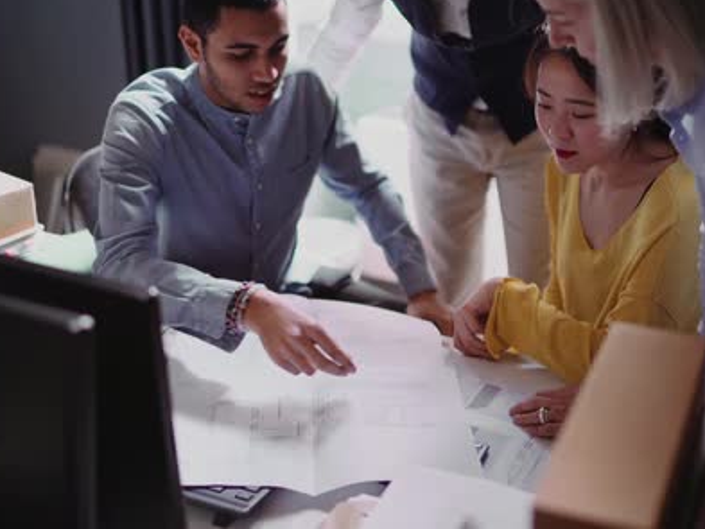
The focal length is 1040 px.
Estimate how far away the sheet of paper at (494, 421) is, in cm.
127.1
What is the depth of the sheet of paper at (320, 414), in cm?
124.0
